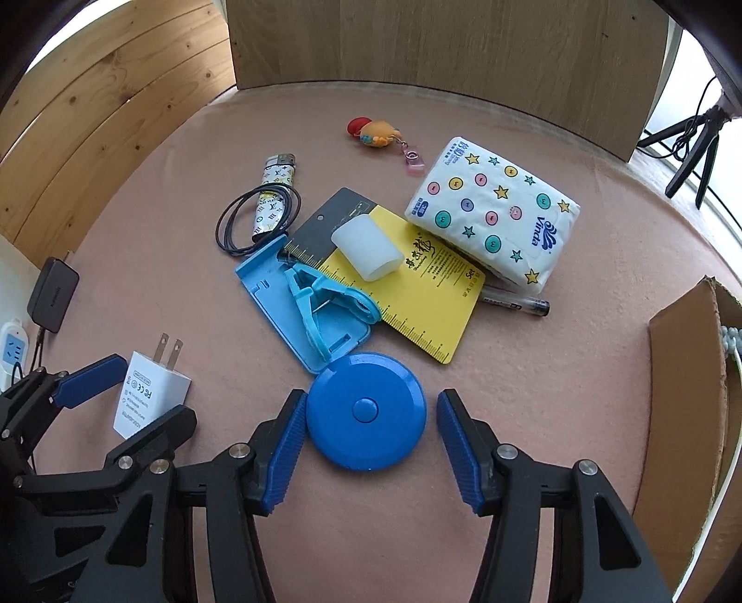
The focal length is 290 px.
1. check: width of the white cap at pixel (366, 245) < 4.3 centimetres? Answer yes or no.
Yes
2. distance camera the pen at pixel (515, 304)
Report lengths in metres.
0.133 metres
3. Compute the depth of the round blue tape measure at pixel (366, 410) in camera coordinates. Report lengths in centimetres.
11.1 centimetres
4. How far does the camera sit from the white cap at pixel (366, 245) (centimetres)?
12.4 centimetres
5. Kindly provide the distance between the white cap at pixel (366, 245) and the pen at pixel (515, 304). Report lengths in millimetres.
80 millimetres
